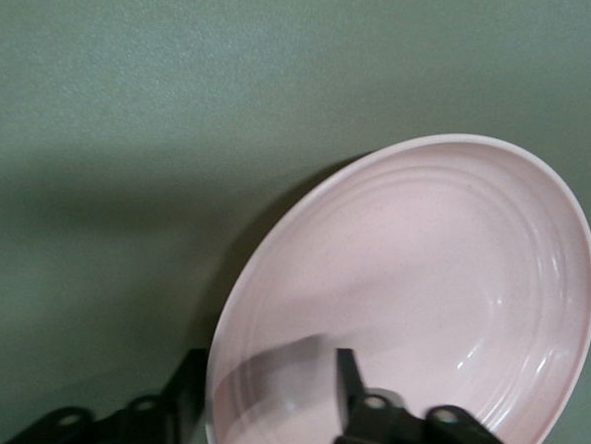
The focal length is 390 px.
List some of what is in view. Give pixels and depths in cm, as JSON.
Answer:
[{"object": "pink plate", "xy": [421, 268], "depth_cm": 18.2}]

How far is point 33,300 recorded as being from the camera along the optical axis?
0.133 metres

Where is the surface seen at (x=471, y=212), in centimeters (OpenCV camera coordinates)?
(8.4, -0.5, 18.4)

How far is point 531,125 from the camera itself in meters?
0.191

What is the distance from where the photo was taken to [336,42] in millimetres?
149

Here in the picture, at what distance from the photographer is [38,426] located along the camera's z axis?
103 mm

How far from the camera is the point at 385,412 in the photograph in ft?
0.360

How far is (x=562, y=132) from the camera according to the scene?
0.651ft

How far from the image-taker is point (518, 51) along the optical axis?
0.584 feet

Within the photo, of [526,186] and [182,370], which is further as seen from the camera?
[526,186]

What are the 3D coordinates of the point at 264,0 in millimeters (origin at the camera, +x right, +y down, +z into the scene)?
(-11, -79, 137)

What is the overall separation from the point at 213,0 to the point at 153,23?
2.2 centimetres

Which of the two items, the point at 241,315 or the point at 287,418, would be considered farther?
the point at 287,418

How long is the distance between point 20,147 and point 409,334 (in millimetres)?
177

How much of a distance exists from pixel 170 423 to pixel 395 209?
0.119 meters

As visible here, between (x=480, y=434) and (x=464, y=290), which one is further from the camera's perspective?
(x=464, y=290)

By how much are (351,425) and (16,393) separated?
0.122 metres

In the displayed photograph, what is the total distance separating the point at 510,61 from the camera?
0.178 metres
